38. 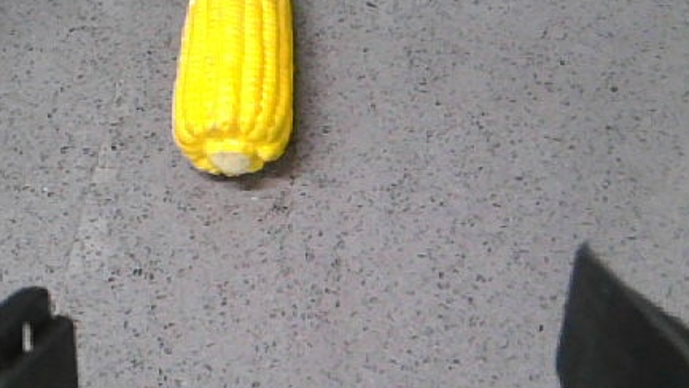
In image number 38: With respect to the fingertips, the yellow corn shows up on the left side of the frame.
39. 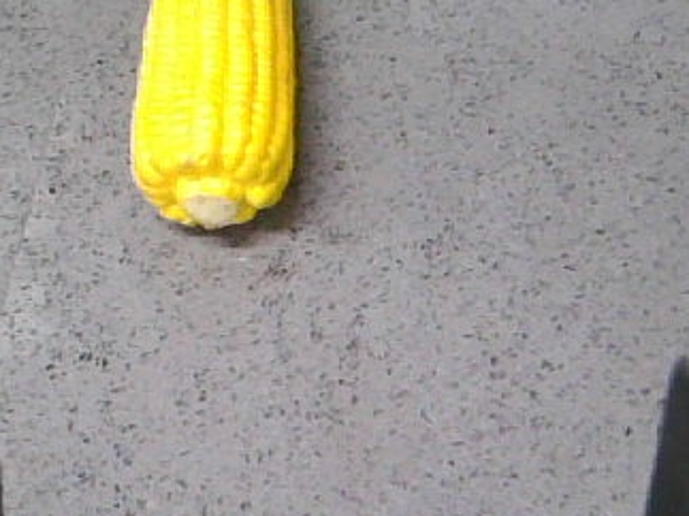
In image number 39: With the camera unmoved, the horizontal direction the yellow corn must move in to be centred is right.
